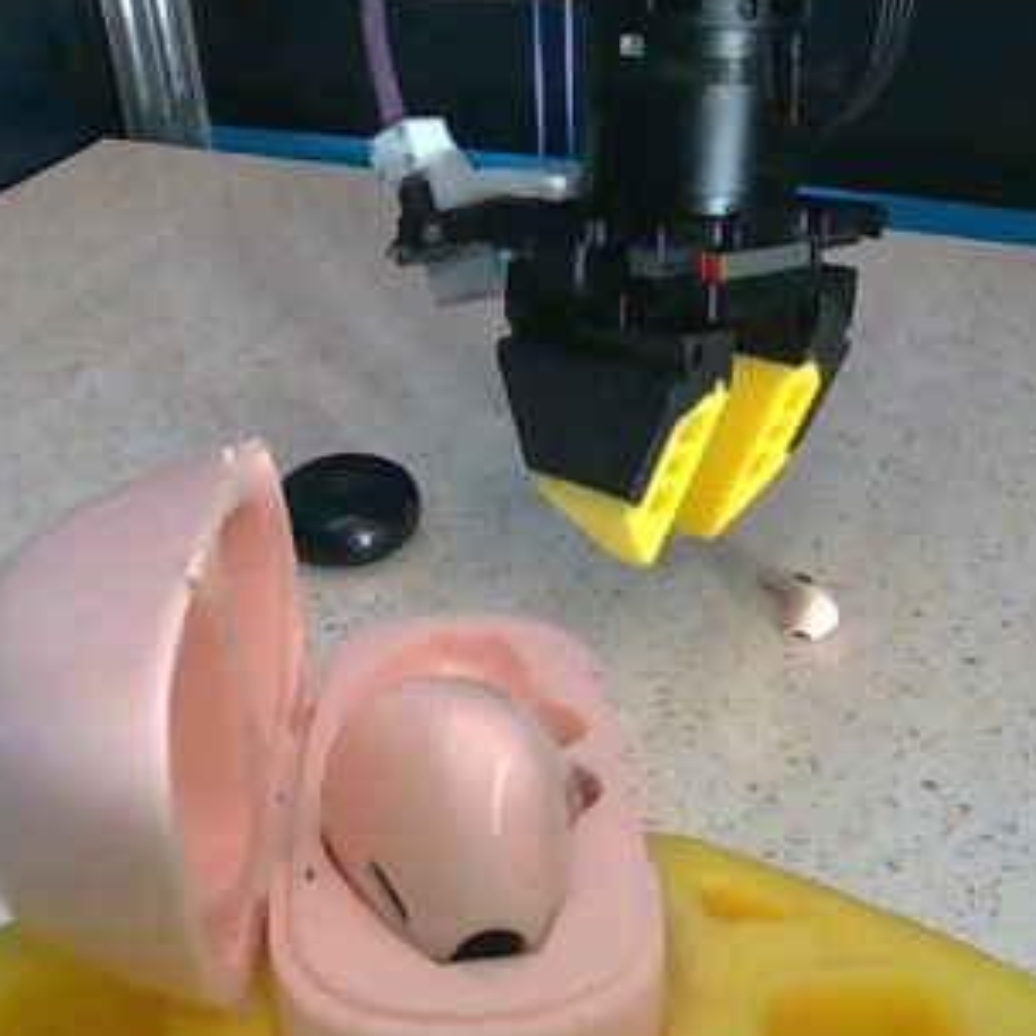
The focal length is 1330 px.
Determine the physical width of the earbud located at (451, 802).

0.013 m

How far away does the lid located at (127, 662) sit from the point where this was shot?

0.061 m

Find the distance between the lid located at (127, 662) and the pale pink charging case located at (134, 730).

0.004 m

